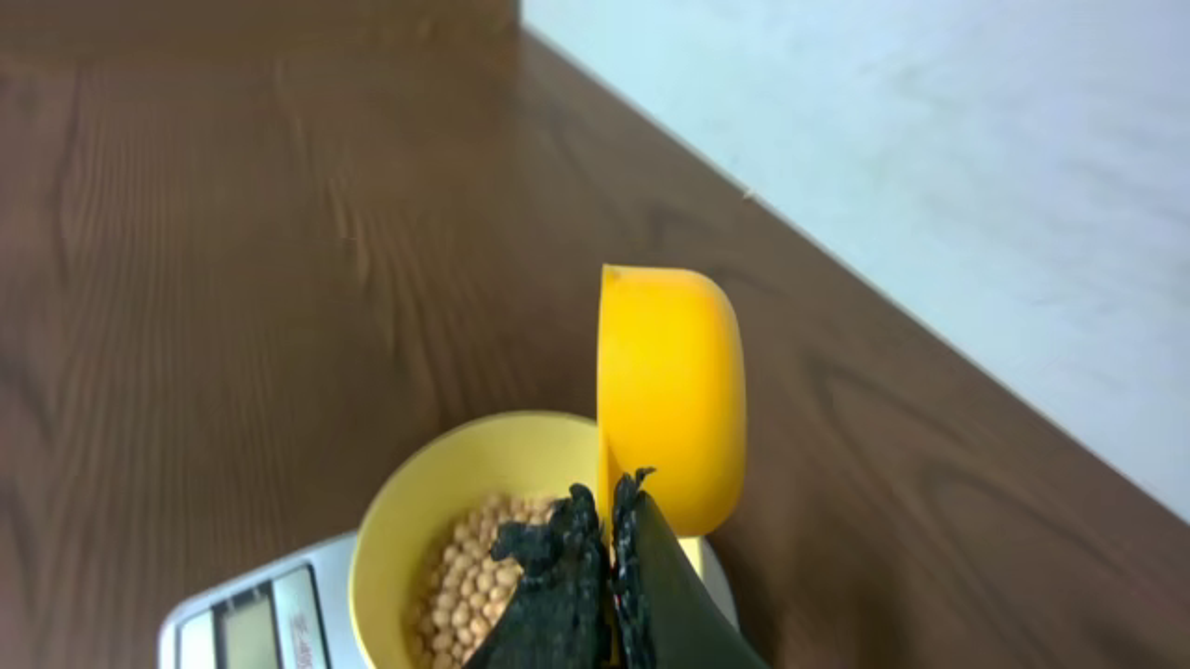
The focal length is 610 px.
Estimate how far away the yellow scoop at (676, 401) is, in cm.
12.0
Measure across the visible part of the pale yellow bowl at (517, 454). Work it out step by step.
True size ≈ 10.3 cm
Opposite edges: (352, 621), (558, 415)
Apparent size = √((558 - 352)² + (621 - 415)²) = 291 px
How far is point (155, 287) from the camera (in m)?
0.417
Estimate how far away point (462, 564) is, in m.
0.239
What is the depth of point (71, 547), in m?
0.280
